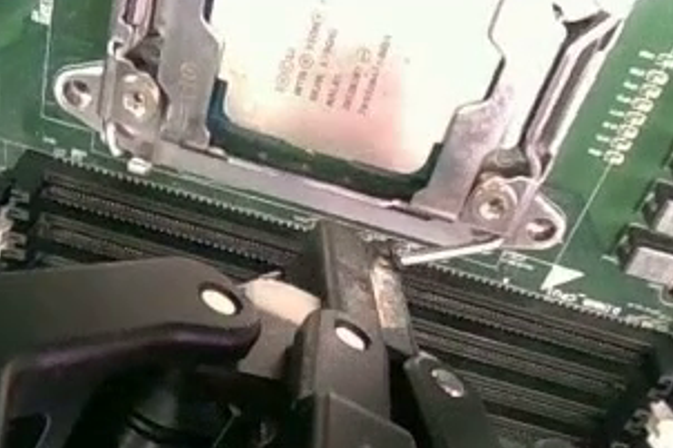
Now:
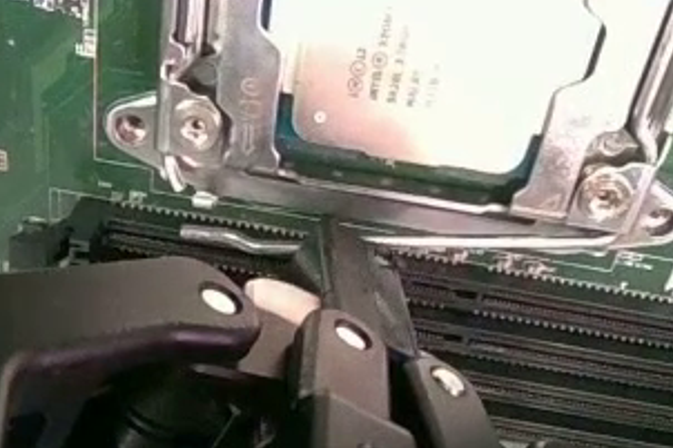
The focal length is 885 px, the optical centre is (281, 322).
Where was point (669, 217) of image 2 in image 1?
[549, 226]
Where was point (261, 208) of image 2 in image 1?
[190, 178]
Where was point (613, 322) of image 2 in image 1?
[495, 313]
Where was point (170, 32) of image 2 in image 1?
[120, 13]
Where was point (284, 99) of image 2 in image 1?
[218, 84]
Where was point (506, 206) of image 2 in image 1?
[407, 202]
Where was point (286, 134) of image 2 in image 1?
[218, 116]
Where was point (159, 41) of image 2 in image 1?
[109, 19]
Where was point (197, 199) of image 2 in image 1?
[132, 164]
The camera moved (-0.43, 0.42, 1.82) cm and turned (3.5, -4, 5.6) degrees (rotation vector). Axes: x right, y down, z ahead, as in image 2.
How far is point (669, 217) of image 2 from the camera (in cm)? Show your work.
Match in image 1: (549, 226)
Lens distortion: small
Corrected for the turn = (549, 226) rotated by (-3.5, 4, -5.6) degrees = (608, 250)
Parallax in x = 608 - 669 = -61 px
Pixels from centre = 608 - 281 = 327 px
Depth = (focal length · move right - pixels from centre · move ahead) / parallax = (885 · (-0.43) - 327 · 1.82) / (-61) = (-380.55 - 595.14) / (-61) = -975.69 / (-61) = 16.0 cm
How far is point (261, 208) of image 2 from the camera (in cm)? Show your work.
Match in image 1: (190, 178)
Lens distortion: small
Corrected for the turn = (190, 178) rotated by (-3.5, 4, -5.6) degrees = (242, 240)
Parallax in y = 240 - 208 = 32 px
Pixels from centre = 240 - 322 = -82 px
Depth = (focal length · move down - pixels from centre · move ahead) / parallax = (885 · 0.42 - (-82) · 1.82) / 32 = (371.7 - (-149.24)) / 32 = 520.94 / 32 = 16.3 cm
